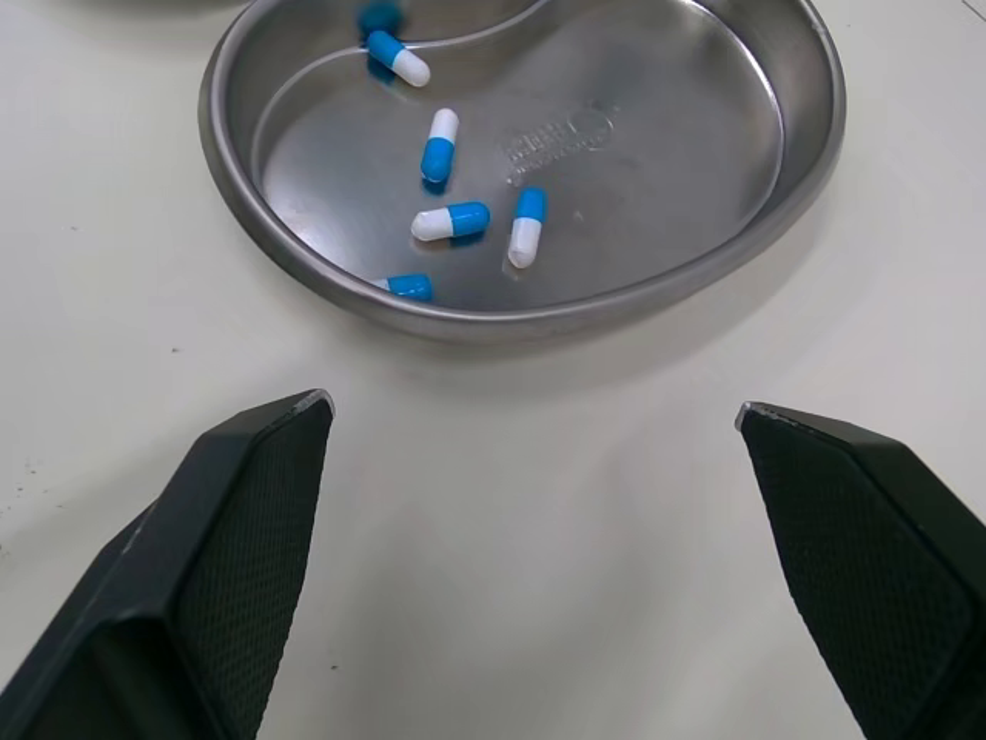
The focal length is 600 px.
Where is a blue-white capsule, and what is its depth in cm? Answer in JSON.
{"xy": [385, 47], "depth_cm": 17.0}
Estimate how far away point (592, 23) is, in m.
0.19
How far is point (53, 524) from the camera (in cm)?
12.4
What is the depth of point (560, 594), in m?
0.13
